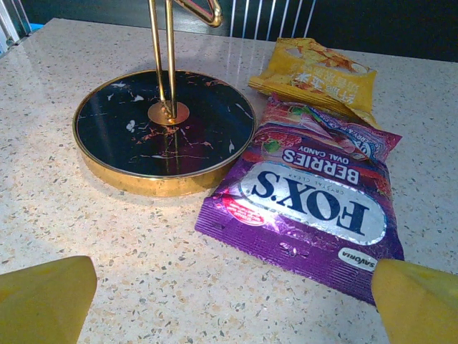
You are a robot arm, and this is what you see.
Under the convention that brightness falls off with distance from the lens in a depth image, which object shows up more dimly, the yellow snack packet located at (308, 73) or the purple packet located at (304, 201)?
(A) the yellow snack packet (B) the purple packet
A
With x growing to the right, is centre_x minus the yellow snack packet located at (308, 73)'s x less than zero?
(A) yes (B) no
A
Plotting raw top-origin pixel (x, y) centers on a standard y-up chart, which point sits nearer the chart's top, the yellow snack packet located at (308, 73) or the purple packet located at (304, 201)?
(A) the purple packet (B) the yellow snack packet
A
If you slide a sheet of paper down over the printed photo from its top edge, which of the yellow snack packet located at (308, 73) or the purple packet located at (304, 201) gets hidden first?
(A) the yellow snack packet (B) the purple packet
A
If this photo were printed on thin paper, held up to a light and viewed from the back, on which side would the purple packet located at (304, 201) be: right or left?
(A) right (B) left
B
